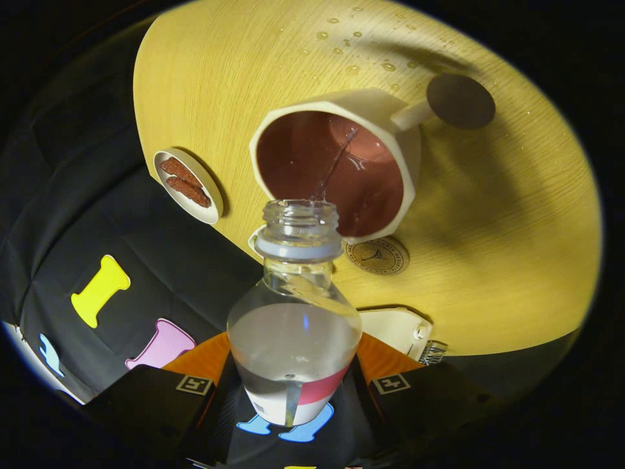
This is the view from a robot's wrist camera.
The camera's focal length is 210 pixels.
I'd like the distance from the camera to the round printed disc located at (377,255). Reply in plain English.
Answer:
That's 29.0 centimetres.
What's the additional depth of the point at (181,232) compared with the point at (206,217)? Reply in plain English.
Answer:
Depth difference is 16.6 centimetres.
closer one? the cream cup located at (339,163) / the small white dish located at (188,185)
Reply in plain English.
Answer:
It's the cream cup.
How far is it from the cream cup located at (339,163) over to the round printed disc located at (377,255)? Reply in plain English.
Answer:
It's about 16.2 centimetres.
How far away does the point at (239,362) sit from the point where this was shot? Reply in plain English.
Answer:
It's roughly 8.1 centimetres from the lens.
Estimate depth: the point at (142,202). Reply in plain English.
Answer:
60.3 centimetres.
